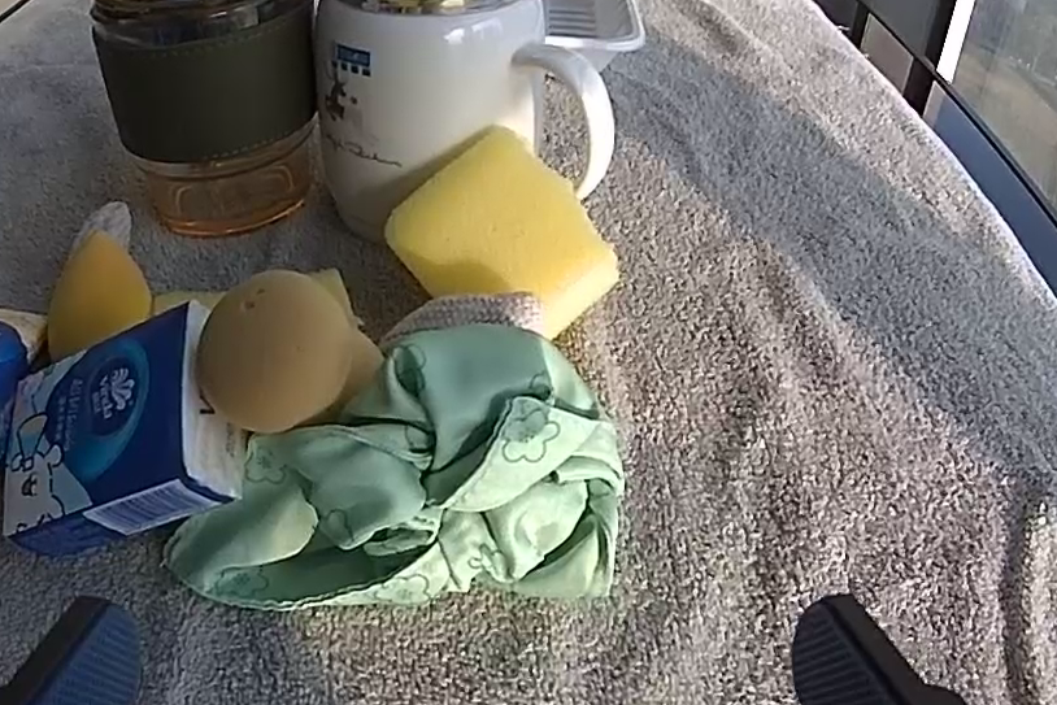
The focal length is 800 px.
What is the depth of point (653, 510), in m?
0.227
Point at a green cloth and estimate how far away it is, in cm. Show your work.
Pixel: (429, 488)
Edge pixels: (388, 334), (398, 606)
Size in the image = √((398 − 388)² + (606 − 334)²) = 272 px
True size ≈ 6.7 cm
Depth = focal length × true size / size in the image = 800 × 6.7 / 272 = 19.7 cm
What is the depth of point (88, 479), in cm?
18.8
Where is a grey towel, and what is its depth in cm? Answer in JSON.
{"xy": [851, 320], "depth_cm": 28.7}
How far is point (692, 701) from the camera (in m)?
0.186
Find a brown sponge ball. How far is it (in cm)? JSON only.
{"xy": [286, 346], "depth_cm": 18.0}
